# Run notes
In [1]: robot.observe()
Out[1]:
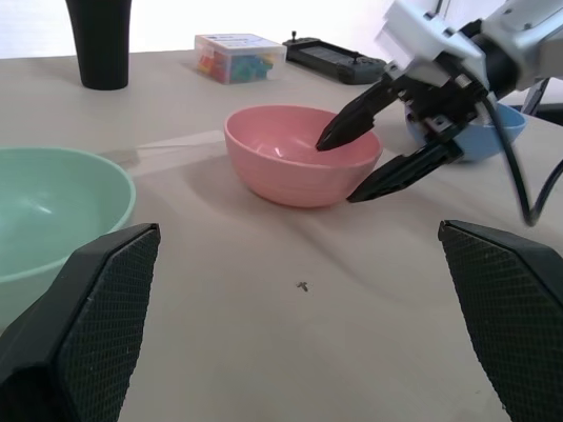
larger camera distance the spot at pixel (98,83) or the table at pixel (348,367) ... spot at pixel (98,83)
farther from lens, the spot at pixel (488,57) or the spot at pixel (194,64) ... spot at pixel (194,64)
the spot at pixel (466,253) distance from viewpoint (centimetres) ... 9.4
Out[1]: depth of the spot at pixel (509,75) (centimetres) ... 29.6
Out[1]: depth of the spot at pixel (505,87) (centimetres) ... 30.2
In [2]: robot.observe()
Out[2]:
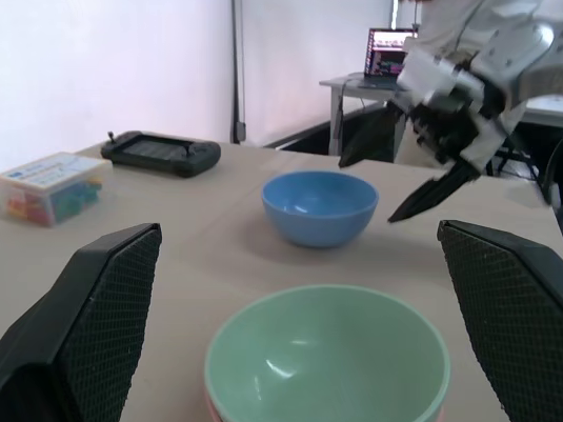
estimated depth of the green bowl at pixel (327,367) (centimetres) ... 29.7
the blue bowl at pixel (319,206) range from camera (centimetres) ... 52.5
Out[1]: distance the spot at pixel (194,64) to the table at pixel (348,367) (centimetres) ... 63.3
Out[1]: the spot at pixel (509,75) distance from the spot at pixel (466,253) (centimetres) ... 25.8
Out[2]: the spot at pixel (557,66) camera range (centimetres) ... 34.2
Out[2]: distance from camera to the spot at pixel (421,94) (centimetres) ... 34.7
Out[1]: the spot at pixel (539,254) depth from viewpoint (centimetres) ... 7.6
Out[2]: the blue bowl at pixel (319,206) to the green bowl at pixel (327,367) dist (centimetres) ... 25.6
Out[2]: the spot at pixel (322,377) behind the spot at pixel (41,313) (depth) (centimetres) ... 23.3
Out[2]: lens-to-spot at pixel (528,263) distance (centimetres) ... 7.3
